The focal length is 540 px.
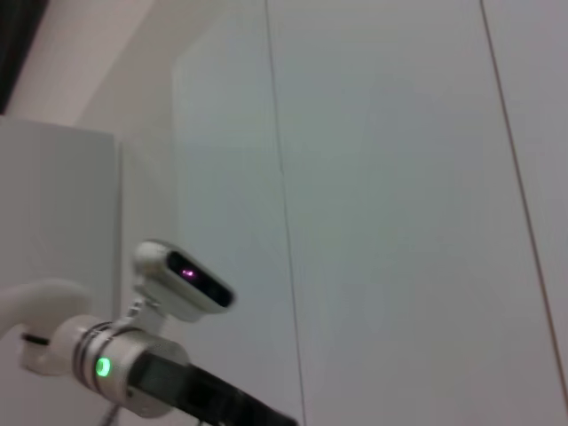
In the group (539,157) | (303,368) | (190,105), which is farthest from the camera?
(190,105)

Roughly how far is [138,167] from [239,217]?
400 millimetres

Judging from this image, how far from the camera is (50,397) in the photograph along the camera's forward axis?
1108mm

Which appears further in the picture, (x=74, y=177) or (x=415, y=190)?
(x=74, y=177)

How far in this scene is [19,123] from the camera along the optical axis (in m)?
1.18

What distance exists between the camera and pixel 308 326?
2.194 feet

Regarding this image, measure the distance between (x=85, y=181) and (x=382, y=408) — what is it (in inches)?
35.07

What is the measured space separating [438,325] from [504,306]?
71 mm

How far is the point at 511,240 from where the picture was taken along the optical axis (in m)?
0.48

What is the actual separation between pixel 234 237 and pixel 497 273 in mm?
428

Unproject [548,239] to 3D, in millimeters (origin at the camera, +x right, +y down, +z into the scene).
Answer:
(217, 21, 455)

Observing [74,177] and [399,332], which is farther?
[74,177]

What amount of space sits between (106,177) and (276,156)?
0.62 m

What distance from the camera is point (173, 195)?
983mm

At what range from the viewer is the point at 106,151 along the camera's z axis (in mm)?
1230

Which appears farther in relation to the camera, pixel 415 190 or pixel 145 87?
pixel 145 87

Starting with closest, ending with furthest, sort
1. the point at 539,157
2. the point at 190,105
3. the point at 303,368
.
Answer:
1. the point at 539,157
2. the point at 303,368
3. the point at 190,105

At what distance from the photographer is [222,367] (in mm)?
815

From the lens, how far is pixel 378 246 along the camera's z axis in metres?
0.59

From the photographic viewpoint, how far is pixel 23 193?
1.16 m

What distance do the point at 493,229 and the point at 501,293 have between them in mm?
58

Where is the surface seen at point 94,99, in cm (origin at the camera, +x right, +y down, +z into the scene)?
(-48.8, -28.7, 135.4)

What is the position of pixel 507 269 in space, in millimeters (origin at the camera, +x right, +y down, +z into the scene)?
(192, 49, 479)
